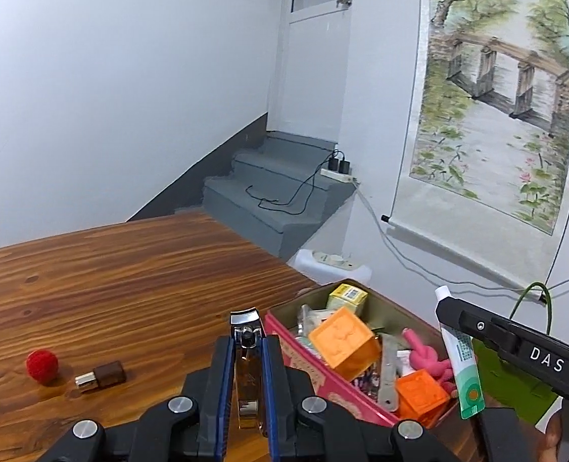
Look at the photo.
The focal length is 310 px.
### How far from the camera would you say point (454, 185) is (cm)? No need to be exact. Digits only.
110

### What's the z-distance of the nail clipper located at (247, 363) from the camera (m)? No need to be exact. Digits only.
0.11

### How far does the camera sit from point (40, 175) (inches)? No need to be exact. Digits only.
54

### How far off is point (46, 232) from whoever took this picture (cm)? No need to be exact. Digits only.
148

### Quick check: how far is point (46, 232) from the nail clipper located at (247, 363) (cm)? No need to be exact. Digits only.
197

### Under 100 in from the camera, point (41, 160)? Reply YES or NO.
YES

